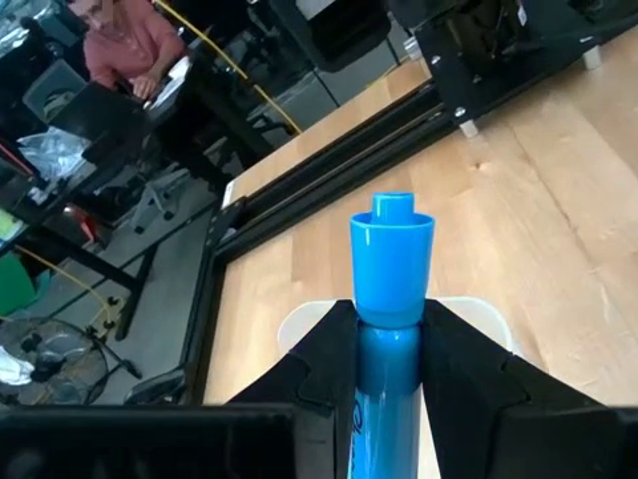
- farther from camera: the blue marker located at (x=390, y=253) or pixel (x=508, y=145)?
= pixel (x=508, y=145)
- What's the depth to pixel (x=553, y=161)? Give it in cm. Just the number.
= 29.7
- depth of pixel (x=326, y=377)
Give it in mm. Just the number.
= 65
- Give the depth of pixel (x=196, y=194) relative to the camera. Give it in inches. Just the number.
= 118.6
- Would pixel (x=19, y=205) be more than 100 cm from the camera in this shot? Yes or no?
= Yes
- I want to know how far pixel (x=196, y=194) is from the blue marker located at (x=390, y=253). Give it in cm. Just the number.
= 306.3
